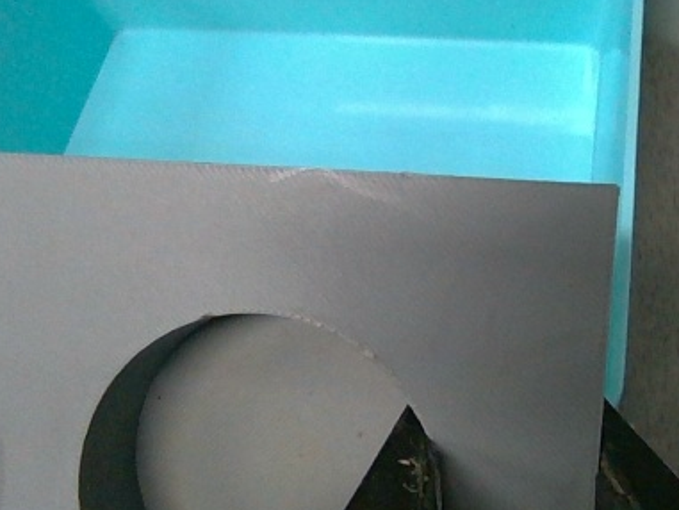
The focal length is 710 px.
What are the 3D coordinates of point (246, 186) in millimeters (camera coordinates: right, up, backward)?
(-11, 9, -91)

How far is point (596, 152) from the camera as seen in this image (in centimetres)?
33.8

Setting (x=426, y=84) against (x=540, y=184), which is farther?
(x=426, y=84)

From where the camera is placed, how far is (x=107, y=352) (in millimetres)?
97

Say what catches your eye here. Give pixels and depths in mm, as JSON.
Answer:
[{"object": "round-recess gray cube", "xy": [287, 270], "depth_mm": 90}]

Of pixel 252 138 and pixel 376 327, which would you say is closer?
pixel 376 327

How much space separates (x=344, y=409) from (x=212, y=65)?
37.8 cm

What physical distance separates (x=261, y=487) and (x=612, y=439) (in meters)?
0.050

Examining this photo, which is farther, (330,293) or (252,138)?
(252,138)

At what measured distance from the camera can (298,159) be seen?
398 mm

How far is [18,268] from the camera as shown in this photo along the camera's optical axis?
0.100 m

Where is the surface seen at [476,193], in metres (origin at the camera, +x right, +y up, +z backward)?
(0.016, 0.007, -0.083)

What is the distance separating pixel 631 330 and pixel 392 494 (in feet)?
0.887

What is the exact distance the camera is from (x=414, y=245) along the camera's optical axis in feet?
0.281

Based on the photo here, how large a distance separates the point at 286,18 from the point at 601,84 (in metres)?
0.189

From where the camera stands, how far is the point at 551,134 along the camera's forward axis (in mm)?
366

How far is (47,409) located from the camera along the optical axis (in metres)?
0.100

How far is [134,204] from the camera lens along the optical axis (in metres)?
0.095
